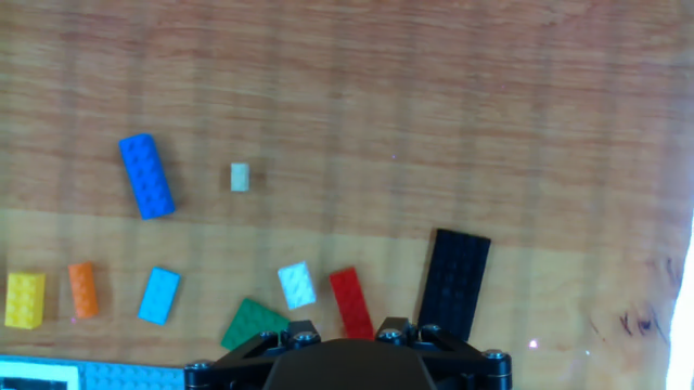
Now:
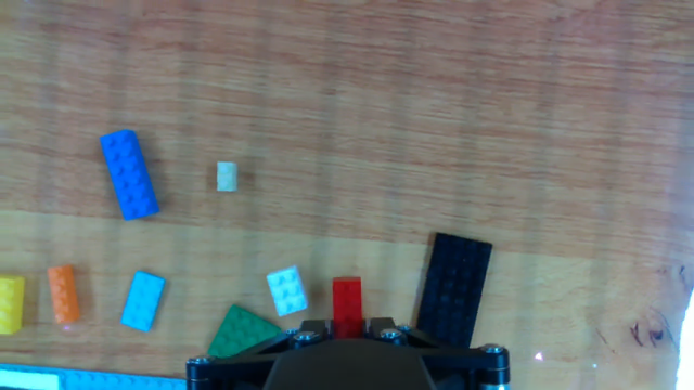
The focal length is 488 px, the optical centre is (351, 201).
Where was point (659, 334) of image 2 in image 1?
[647, 324]
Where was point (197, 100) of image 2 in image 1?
[211, 104]
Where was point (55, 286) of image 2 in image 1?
[76, 283]
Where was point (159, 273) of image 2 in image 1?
[175, 269]
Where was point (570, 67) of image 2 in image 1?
[563, 71]
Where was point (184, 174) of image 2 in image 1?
[199, 175]
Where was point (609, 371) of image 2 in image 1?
[602, 358]
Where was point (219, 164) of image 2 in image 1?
[233, 165]
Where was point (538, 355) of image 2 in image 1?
[533, 343]
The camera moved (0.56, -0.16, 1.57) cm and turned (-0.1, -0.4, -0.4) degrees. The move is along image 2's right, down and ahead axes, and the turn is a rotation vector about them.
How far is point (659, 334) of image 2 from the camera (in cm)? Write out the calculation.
Same point in image 1: (647, 324)
Lens distortion: small
Without the rotation = (647, 324) rotated by (0.1, 0.4, 0.4) degrees = (651, 326)
Parallax in x = 651 - 659 = -8 px, too small to triangulate
Depth by eye ≈ 28.1 cm
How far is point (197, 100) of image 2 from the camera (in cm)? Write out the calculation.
Same point in image 1: (211, 104)
Lens distortion: small
Without the rotation = (211, 104) rotated by (0.1, 0.4, 0.4) degrees = (215, 102)
Parallax in x = 215 - 197 = 18 px
Pixels from centre = 215 - 351 = -136 px
Depth = (focal length · move right - pixels from centre · move ahead) / parallax = (488 · 0.56 - (-136) · 1.57) / 18 = (273.28 - (-213.52)) / 18 = 486.8 / 18 = 27.0 cm
